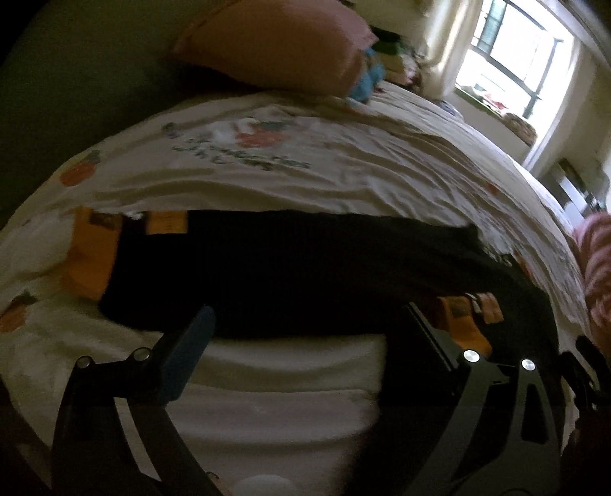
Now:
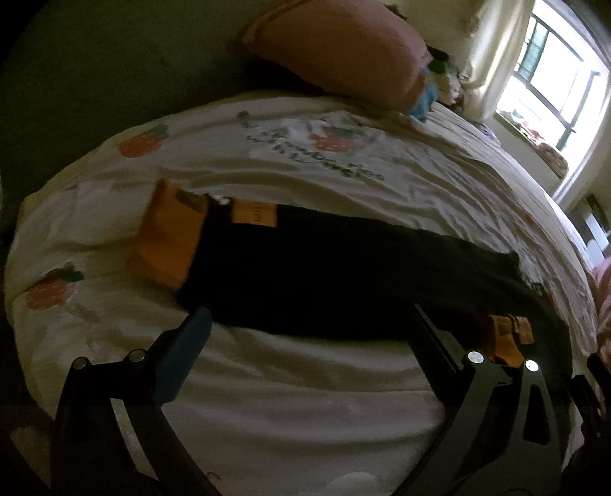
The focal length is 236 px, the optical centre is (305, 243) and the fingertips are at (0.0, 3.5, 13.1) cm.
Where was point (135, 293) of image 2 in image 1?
[72, 308]
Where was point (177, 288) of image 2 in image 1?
[98, 301]
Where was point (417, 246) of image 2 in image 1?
[343, 232]
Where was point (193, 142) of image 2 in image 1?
[123, 162]
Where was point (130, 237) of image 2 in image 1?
[63, 261]
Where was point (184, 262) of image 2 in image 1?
[104, 277]
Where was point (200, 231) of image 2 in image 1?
[116, 248]
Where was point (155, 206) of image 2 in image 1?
[76, 230]
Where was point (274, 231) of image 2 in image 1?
[186, 236]
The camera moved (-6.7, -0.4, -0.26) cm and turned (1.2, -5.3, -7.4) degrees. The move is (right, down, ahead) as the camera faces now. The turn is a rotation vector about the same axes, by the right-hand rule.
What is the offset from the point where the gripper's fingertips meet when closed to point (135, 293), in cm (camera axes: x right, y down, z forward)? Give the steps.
Same point in image 1: (72, 308)
Lens distortion: too large to triangulate
Estimated depth ≈ 14.1 cm
Right of the camera ≈ -12.8 cm
Down from the camera ≈ 3.8 cm
From the fingertips = (right, down, depth) − fingertips = (-12.8, 3.8, 14.1) − (0.0, 3.5, 13.1) = (-12.8, 0.3, 1.0) cm
Between the fingers? no
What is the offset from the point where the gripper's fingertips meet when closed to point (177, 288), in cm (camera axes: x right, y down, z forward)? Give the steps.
Same point in image 1: (98, 301)
Lens distortion: too large to triangulate
Estimated depth ≈ 15.0 cm
Right of the camera ≈ -9.2 cm
Down from the camera ≈ 3.3 cm
From the fingertips = (right, down, depth) − fingertips = (-9.2, 3.3, 15.0) − (0.0, 3.5, 13.1) = (-9.2, -0.2, 1.9) cm
Between the fingers? no
